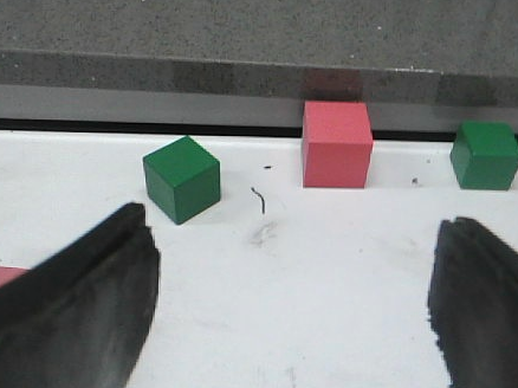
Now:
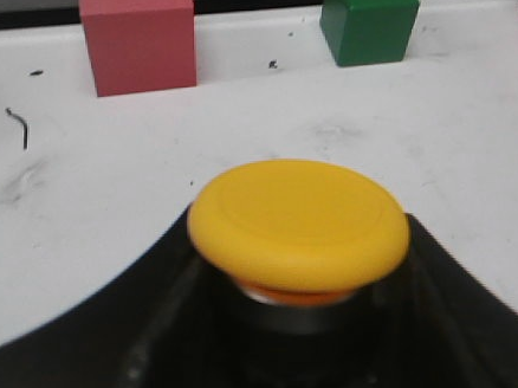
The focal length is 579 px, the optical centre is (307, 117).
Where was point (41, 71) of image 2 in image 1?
[270, 166]
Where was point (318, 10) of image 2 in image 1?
[449, 146]
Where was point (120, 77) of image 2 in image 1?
[319, 177]
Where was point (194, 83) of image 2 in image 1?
[363, 187]
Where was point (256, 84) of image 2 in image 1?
[403, 194]
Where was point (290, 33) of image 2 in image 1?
[428, 160]
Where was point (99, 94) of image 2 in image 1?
[304, 185]
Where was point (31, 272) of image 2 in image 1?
[268, 287]
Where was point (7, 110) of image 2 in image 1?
[252, 188]
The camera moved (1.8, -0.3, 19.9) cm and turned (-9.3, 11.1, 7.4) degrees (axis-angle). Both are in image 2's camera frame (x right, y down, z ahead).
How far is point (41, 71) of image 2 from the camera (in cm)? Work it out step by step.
In image 1: (270, 166)
Lens distortion: small
With the camera's turn undone = (270, 166) rotated by (9.3, -11.1, -7.4) degrees = (155, 84)
Disparity in x = 155 - 41 = 114 px
Pixels from centre = 155 - 307 = -152 px
Depth = (focal length * move right - pixels from centre * move ahead) / disparity = (579 * 1.8 - (-152) * 19.9) / 114 = (1042.2 - (-3024.8)) / 114 = 4067 / 114 = 35.7 cm
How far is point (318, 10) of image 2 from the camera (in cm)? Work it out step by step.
In image 1: (449, 146)
Lens distortion: small
With the camera's turn undone = (449, 146) rotated by (9.3, -11.1, -7.4) degrees = (331, 41)
Disparity in y = 41 - 10 = 31 px
Pixels from centre = 41 - 117 = -76 px
Depth = (focal length * move down - pixels from centre * move ahead) / disparity = (579 * (-0.3) - (-76) * 19.9) / 31 = (-173.7 - (-1512.4)) / 31 = 1338.7 / 31 = 43.2 cm
